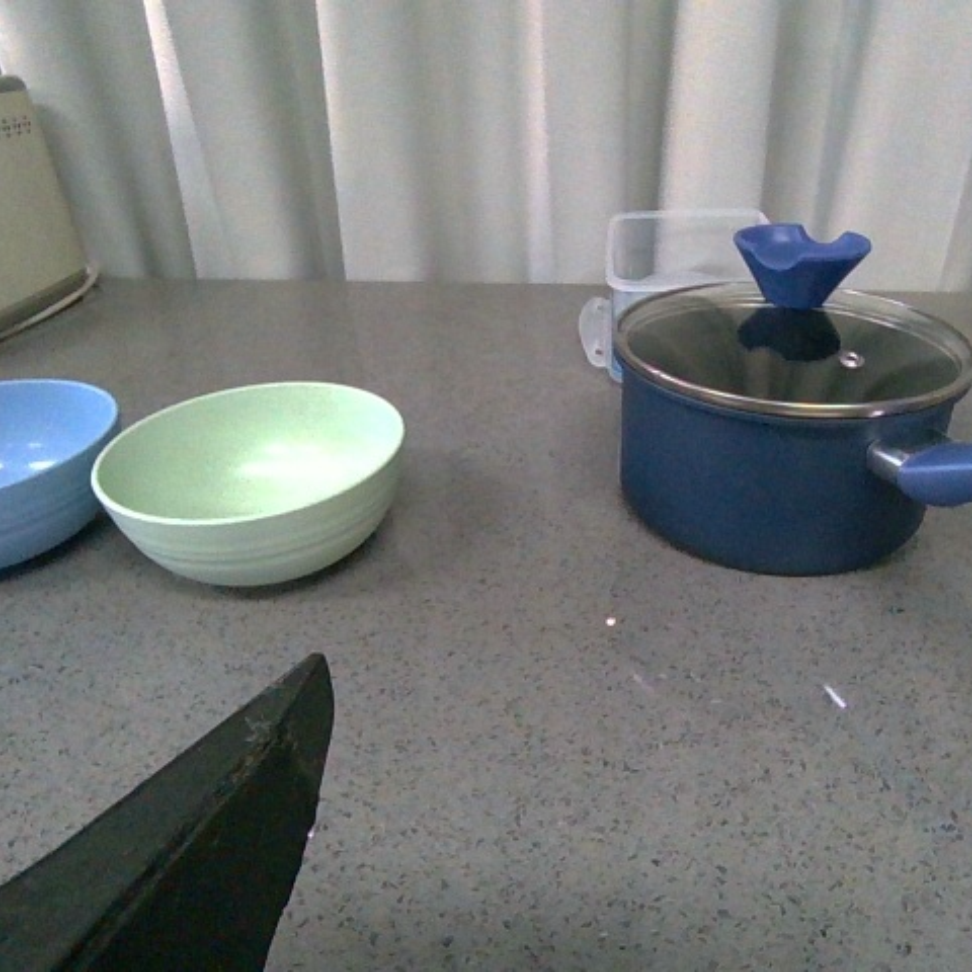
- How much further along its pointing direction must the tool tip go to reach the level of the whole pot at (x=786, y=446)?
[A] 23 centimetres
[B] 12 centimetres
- [A]
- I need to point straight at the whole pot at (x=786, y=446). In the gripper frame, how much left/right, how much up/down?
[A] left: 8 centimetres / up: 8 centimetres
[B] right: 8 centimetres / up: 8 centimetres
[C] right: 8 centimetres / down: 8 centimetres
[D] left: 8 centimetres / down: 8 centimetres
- [C]
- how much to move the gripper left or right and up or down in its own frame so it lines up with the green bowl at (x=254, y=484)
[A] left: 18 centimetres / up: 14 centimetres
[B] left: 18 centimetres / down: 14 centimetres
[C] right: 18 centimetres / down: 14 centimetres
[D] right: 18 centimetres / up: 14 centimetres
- [B]
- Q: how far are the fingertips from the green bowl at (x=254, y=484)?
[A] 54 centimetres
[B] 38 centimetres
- [B]
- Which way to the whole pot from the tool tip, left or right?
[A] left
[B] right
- [B]
